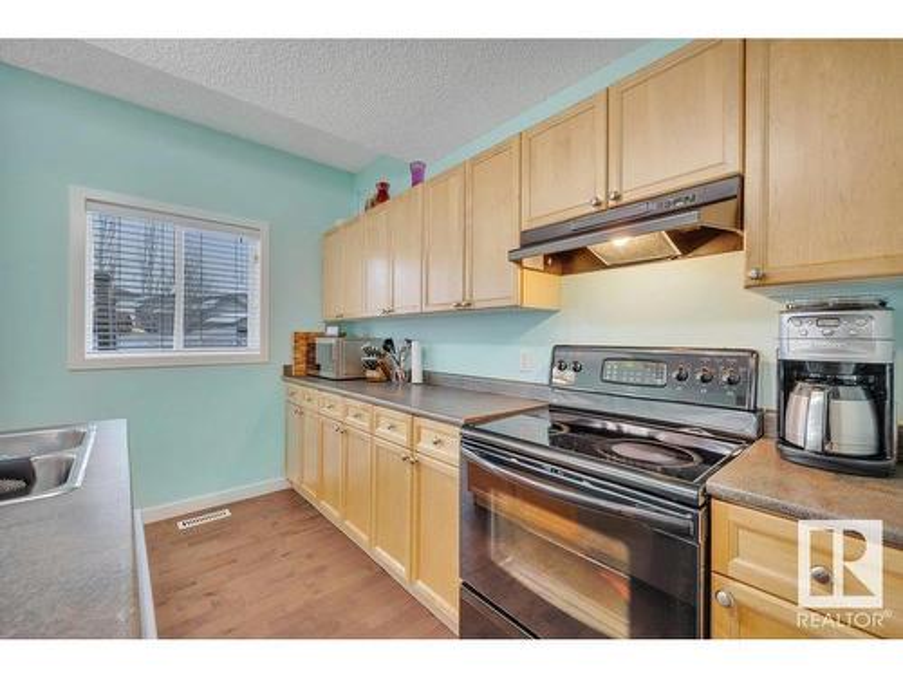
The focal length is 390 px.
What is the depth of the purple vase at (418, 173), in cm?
242.4
